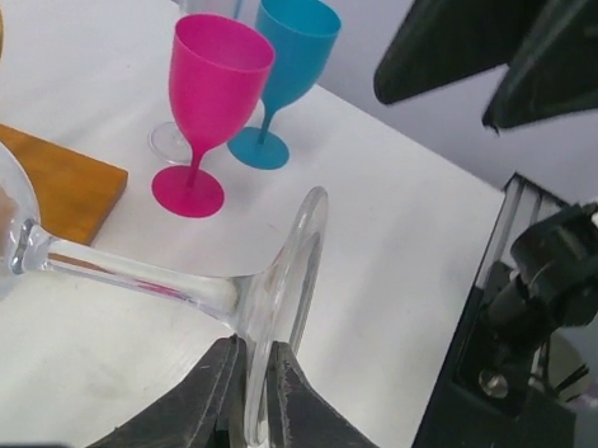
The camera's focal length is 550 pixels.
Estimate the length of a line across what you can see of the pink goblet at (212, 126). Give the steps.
Actual size: about 18.2 cm
Opposite edges: (199, 215), (228, 18)
Size in the image = sqrt((228 - 199)^2 + (215 - 18)^2) = 199 px
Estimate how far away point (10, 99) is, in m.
0.570
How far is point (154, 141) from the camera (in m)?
0.596
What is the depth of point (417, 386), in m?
0.499
